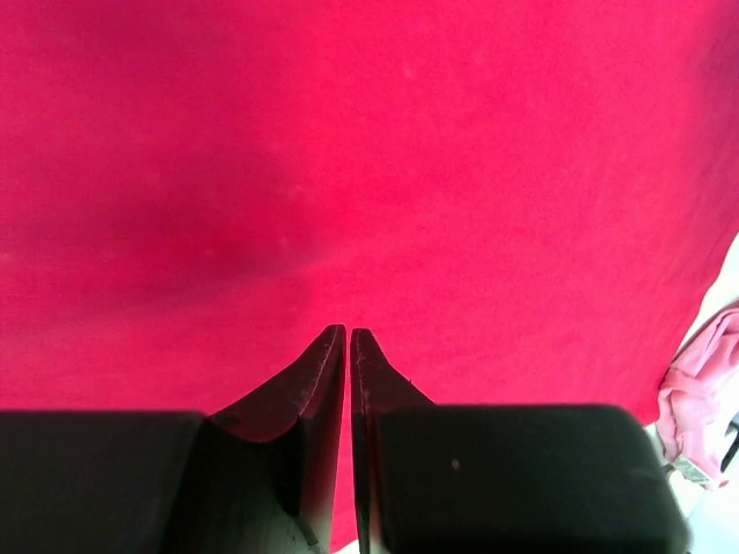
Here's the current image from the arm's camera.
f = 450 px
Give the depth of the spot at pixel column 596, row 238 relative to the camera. 0.266m
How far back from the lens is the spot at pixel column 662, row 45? 0.222m
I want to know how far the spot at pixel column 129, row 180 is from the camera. 0.135m
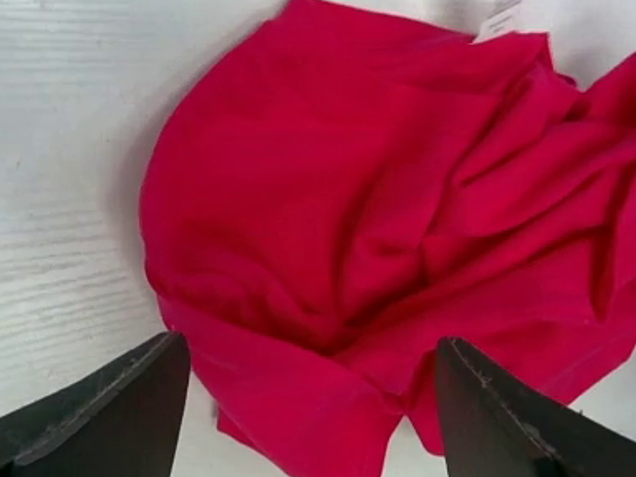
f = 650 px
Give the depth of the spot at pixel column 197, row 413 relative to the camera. 0.304m
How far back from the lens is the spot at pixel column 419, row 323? 0.288m
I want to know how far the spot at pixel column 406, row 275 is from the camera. 0.307m
